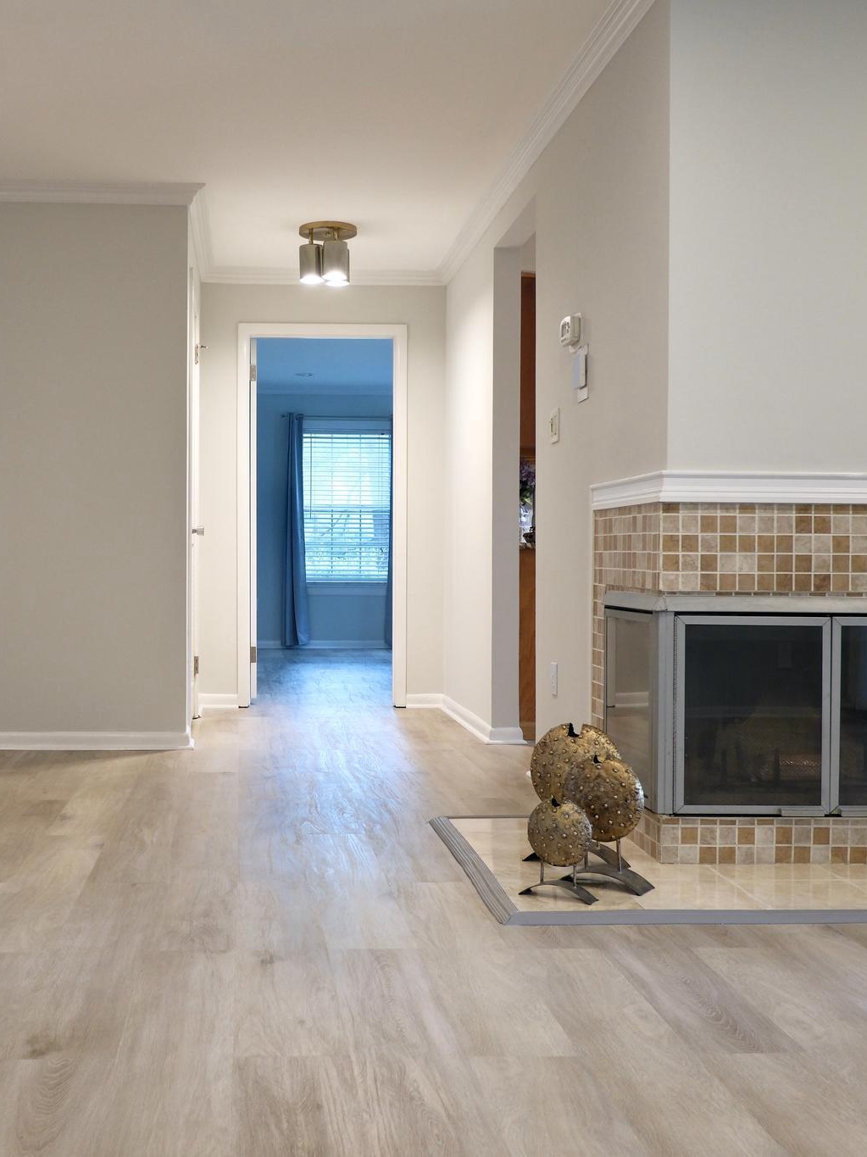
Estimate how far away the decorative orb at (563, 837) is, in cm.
308.5
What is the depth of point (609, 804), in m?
3.172
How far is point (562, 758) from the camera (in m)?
3.378
